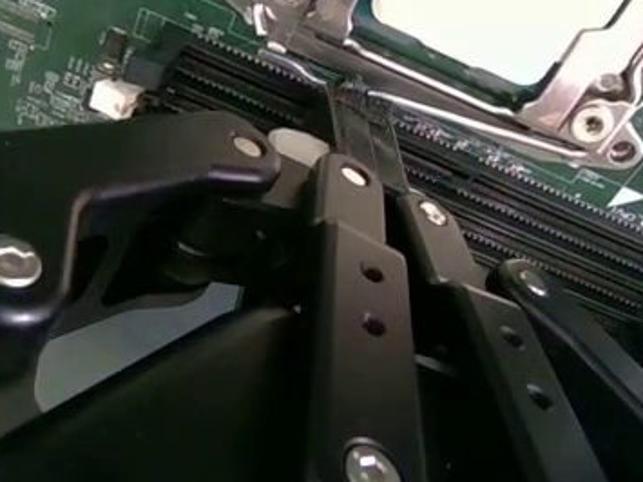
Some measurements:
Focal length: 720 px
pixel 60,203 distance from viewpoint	82 millimetres
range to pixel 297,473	66 millimetres
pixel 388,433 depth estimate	72 millimetres
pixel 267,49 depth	152 millimetres
